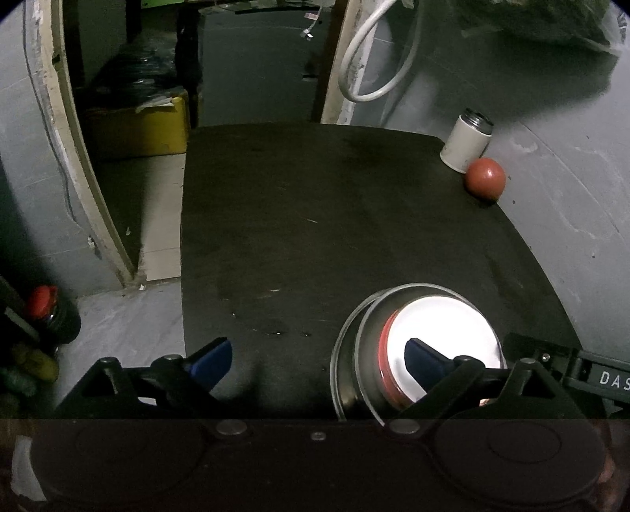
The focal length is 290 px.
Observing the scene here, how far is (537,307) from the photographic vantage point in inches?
12.25

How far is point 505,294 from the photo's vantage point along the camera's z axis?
0.312m

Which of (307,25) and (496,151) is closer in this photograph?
(496,151)

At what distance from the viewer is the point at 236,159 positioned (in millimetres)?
363

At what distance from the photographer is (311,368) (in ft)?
0.739

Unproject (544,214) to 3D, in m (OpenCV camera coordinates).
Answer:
(0.347, -0.084, 0.346)

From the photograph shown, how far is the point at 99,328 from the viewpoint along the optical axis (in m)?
0.881

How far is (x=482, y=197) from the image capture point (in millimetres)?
412

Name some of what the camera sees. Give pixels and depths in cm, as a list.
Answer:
- white canister (467,144): 41.8 cm
- red ball (485,179): 38.7 cm
- wider steel plate (338,355): 19.8 cm
- white hose (378,59): 57.1 cm
- steel bowl (369,348): 17.8 cm
- black table (315,221): 32.0 cm

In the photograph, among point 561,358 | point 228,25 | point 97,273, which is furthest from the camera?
point 97,273

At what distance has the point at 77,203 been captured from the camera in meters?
0.628

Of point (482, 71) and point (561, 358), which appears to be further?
point (482, 71)

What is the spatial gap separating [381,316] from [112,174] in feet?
5.693

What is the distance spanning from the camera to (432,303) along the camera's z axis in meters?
0.193

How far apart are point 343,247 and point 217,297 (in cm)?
13.7

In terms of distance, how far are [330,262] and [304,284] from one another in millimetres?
38

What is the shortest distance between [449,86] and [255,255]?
52.0 cm

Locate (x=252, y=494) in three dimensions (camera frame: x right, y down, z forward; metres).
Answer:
(-0.011, 0.038, 0.039)
